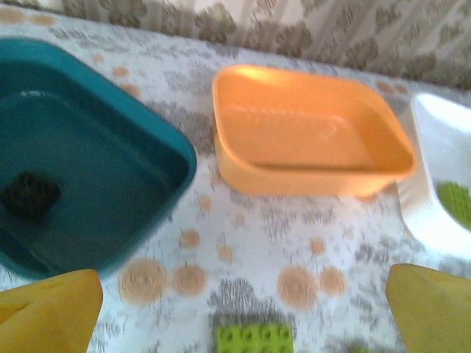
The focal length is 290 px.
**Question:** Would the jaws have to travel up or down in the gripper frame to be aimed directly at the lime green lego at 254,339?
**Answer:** down

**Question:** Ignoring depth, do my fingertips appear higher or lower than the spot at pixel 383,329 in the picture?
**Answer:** higher

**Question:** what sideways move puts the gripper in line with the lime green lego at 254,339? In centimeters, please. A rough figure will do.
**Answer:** right by 1 cm

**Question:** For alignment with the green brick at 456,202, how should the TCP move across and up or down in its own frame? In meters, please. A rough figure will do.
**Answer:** right by 0.29 m, then down by 0.12 m

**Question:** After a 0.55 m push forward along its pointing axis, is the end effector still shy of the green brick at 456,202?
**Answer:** no

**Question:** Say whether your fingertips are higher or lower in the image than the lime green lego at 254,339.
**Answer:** higher

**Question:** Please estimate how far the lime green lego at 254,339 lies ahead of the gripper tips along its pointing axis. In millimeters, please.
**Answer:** 80 mm

